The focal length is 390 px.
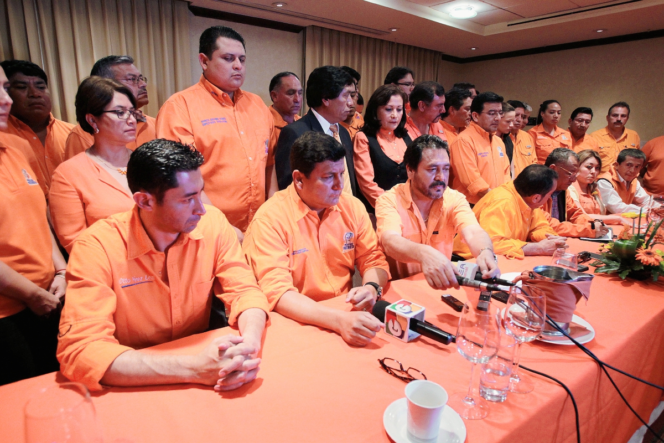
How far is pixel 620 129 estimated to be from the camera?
547 centimetres

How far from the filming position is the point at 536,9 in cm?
497

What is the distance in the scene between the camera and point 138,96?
8.93ft

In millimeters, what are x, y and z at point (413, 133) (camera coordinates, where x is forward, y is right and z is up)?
(3346, 709, 766)

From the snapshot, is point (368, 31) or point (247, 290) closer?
point (247, 290)

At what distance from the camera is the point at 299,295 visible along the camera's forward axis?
55.8 inches

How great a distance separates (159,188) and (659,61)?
7.63m

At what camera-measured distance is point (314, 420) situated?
0.88m

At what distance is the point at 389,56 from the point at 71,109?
4.87m

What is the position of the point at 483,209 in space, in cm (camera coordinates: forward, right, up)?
(260, 102, 8)

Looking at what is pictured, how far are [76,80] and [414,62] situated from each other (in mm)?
5373

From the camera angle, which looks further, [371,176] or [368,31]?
[368,31]

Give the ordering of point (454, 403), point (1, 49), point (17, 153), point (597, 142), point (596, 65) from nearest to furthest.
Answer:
point (454, 403) < point (17, 153) < point (1, 49) < point (597, 142) < point (596, 65)

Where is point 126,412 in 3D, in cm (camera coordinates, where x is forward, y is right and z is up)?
(90, -48, -44)

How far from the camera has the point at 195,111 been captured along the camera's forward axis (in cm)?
218

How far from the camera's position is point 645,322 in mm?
1431

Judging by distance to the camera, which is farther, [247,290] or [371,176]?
[371,176]

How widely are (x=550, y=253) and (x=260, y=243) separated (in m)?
1.68

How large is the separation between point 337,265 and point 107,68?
2.07m

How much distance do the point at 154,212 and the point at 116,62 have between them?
1.88m

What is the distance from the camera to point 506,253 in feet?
7.22

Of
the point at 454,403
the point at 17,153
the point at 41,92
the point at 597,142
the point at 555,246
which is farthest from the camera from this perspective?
the point at 597,142

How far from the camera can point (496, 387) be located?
0.99 m
